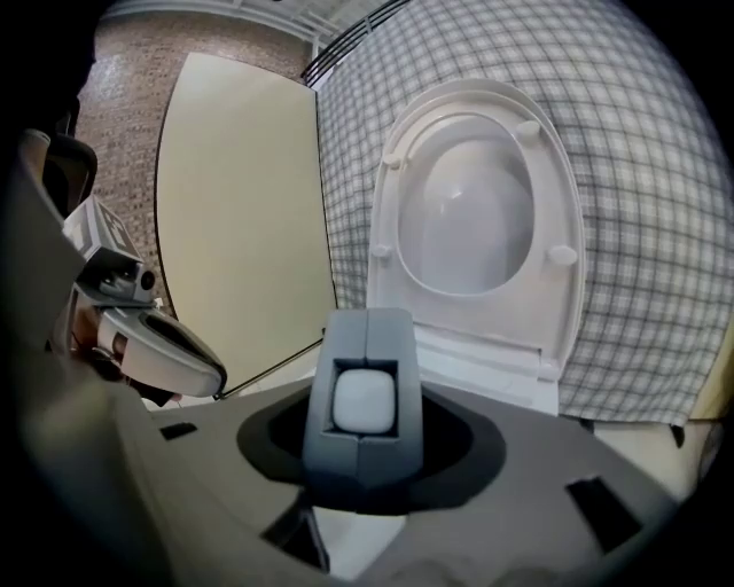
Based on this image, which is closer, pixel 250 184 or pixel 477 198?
pixel 477 198

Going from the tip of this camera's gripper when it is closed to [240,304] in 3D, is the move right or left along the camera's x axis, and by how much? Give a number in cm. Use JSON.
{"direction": "left", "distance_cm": 60.5}

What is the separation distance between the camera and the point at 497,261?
0.25 m

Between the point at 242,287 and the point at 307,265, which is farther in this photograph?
the point at 307,265

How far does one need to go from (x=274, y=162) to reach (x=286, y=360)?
1106 millimetres

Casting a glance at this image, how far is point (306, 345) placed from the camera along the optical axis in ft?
3.30

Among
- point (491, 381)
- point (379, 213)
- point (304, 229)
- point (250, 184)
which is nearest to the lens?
point (491, 381)

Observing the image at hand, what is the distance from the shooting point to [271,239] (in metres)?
0.80

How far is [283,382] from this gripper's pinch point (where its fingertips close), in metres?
0.88

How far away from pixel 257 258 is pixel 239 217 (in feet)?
0.71

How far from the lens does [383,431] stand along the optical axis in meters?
0.07

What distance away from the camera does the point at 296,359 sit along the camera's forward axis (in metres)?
0.93

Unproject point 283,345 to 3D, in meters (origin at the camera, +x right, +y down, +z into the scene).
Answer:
(-0.478, 0.303, 0.895)

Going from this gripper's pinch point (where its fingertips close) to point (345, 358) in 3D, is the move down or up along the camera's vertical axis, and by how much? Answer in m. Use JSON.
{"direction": "up", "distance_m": 0.023}

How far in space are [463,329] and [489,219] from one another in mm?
195

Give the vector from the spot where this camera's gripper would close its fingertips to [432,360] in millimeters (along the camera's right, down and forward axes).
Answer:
(112, 60, 157)

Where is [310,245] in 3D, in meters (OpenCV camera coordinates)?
(-0.346, -0.273, 0.976)

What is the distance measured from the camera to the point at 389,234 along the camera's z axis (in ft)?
1.07

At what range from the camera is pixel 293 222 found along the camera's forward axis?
87.7 centimetres

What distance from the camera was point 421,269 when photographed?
34.5 centimetres

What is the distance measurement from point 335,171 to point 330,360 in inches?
40.77

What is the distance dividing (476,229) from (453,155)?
0.518 feet

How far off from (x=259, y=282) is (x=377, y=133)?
864 mm

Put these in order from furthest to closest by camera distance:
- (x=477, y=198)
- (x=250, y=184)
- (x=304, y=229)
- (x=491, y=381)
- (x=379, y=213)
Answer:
1. (x=304, y=229)
2. (x=250, y=184)
3. (x=379, y=213)
4. (x=477, y=198)
5. (x=491, y=381)

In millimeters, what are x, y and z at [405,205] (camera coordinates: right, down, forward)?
(72, -169, 315)

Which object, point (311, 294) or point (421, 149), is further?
point (311, 294)

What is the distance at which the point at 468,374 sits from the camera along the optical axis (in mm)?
222
